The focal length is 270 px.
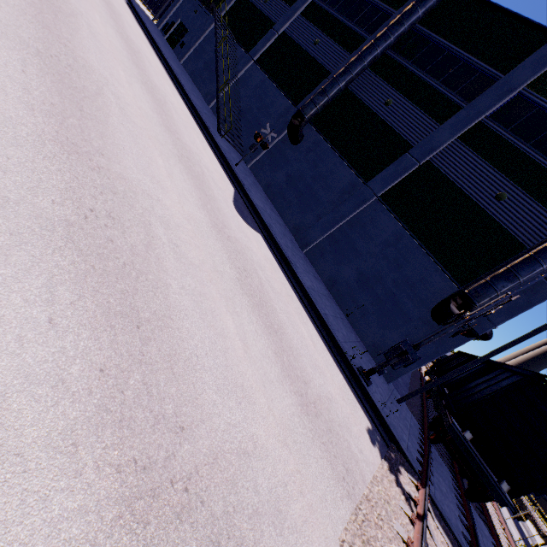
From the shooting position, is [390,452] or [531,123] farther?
[531,123]

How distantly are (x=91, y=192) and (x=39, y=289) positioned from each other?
7.00 ft

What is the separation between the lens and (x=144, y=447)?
102 inches

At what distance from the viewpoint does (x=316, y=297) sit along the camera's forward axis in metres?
11.4

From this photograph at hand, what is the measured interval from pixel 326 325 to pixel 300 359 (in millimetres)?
3472

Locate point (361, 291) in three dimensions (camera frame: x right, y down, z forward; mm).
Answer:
(4502, 944, 14055)

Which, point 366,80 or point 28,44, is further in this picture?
point 366,80

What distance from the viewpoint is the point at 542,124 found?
12.1 metres

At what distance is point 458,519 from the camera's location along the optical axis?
8.45m

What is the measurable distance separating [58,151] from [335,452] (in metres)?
7.15

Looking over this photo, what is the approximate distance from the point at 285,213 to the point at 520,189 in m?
11.3

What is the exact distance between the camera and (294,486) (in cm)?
388

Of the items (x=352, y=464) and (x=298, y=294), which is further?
(x=298, y=294)

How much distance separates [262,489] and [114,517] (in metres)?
1.88

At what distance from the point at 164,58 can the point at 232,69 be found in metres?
5.64

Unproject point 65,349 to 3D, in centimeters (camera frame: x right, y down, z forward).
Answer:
(-194, 70, 254)

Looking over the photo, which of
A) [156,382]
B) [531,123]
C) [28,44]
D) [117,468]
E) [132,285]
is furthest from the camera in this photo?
[531,123]

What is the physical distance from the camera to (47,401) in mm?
2197

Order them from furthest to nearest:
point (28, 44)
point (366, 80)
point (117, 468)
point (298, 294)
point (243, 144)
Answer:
point (243, 144)
point (366, 80)
point (298, 294)
point (28, 44)
point (117, 468)

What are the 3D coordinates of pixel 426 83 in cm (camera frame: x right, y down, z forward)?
(823, -1026, 1476)

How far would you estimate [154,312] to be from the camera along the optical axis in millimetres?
3752

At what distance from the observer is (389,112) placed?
50.5 ft

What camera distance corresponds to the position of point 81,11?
1009 centimetres
